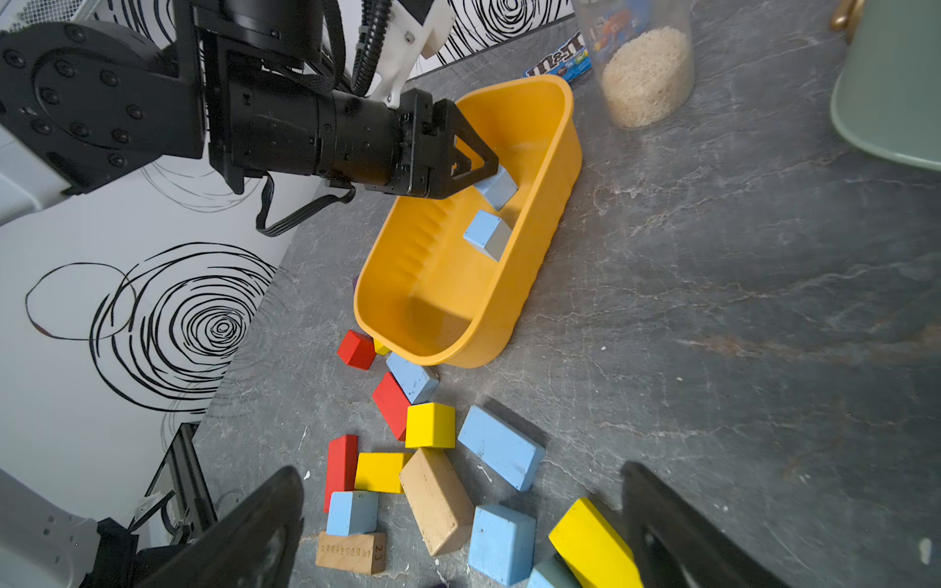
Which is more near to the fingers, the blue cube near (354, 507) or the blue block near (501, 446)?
the blue block

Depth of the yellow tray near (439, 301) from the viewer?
33.9 cm

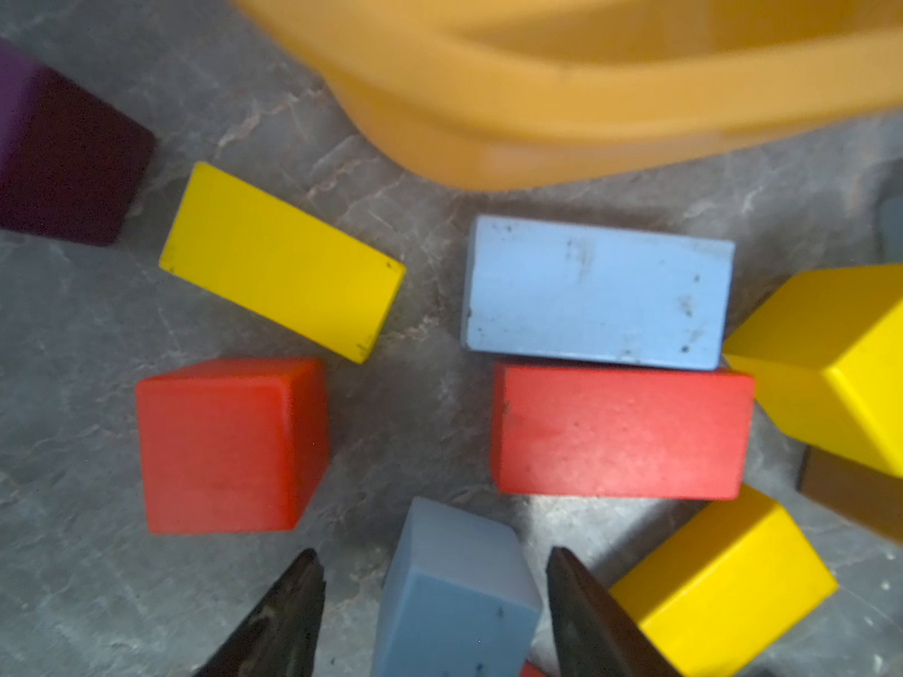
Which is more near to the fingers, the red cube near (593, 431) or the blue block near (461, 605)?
the blue block

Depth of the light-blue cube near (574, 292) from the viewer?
8.6 cm

